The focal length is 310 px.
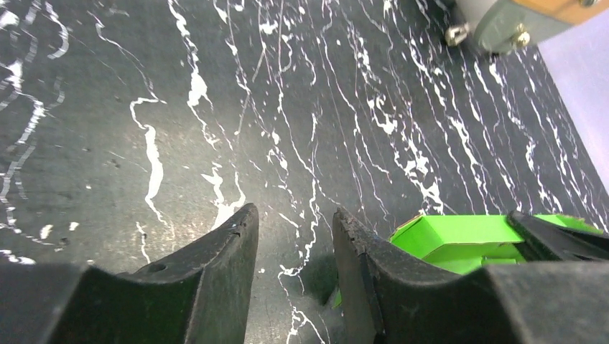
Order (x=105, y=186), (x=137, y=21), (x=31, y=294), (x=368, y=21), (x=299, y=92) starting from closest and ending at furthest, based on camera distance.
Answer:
(x=31, y=294)
(x=105, y=186)
(x=137, y=21)
(x=299, y=92)
(x=368, y=21)

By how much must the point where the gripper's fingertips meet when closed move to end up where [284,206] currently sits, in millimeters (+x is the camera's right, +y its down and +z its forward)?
(-8, 5, 82)

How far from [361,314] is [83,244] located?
0.513 feet

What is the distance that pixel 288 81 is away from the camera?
0.27 metres

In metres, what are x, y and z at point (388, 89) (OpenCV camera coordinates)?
(0.098, -0.093, 0.339)

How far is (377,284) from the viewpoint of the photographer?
0.217 feet

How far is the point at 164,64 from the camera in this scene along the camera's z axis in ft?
0.72

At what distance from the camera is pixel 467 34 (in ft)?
1.39

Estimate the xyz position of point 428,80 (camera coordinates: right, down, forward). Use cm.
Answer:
(16.2, -11.8, 38.7)

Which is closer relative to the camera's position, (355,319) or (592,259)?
(355,319)

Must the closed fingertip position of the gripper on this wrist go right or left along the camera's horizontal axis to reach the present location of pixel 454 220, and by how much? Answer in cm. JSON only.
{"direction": "right", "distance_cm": 10.2}

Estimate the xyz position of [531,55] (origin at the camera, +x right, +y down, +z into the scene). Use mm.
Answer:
(456, -235, 602)

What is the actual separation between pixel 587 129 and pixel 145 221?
796 mm

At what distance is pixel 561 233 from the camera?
0.20 m

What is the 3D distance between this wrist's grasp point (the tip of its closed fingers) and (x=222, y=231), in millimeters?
49

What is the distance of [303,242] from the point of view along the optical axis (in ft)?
0.75

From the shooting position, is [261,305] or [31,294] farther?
[261,305]

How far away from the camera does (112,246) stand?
171 millimetres

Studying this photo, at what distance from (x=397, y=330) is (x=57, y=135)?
7.94 inches

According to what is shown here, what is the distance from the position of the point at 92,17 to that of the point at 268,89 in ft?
0.42

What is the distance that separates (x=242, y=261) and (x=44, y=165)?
0.14 metres

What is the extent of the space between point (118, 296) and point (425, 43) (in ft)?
1.52

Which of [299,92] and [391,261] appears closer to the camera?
[391,261]

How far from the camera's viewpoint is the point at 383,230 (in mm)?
271

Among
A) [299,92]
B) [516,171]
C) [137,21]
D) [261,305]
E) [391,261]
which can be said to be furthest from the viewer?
[516,171]

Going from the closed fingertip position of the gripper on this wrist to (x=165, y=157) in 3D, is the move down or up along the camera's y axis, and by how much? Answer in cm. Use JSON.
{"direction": "up", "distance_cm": 2.9}

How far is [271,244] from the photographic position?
0.22m
